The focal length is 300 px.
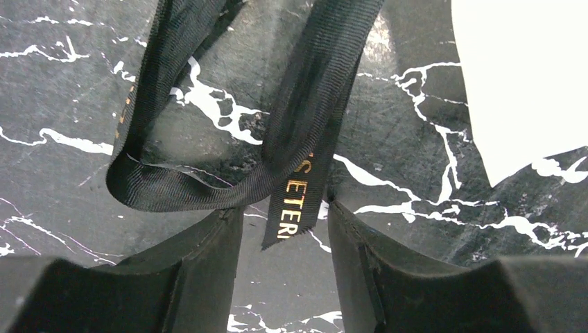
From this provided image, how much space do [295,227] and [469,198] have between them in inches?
3.49

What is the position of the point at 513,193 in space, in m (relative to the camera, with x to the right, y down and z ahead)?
(0.112, 0.012, 0.147)

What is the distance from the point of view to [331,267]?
0.561 feet

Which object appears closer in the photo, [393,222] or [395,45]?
[395,45]

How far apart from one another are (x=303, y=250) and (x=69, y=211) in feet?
0.406

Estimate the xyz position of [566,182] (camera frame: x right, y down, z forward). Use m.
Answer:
(0.135, 0.006, 0.144)

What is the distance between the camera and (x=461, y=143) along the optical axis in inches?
5.30

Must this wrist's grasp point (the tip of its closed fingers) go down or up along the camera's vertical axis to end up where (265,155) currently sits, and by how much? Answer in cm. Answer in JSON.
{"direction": "up", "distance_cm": 2.4}

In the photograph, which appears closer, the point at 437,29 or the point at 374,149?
the point at 437,29

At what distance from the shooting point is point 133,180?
0.134 metres

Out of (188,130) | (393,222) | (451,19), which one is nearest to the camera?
(451,19)

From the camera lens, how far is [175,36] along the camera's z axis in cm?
11.1

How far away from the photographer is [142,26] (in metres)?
0.112

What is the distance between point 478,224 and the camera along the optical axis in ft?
0.513

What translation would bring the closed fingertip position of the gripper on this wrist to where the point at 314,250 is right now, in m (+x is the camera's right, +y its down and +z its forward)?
(0.017, 0.027, 0.015)

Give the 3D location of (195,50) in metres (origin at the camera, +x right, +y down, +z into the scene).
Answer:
(-0.036, -0.046, 0.116)

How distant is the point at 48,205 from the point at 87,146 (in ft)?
0.147

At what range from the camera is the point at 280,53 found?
117 mm

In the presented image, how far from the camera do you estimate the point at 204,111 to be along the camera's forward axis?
0.419ft

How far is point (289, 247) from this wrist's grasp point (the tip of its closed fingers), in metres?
0.029

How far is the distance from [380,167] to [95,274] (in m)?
0.122

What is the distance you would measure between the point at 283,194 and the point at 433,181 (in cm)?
7.2

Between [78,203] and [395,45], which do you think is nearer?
[395,45]

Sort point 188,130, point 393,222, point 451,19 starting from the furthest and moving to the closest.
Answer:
point 393,222 → point 188,130 → point 451,19

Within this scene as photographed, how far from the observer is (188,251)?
81mm

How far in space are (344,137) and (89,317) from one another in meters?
0.112

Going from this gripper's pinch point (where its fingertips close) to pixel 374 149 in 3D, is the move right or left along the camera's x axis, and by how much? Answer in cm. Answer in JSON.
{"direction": "right", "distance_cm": 4.1}
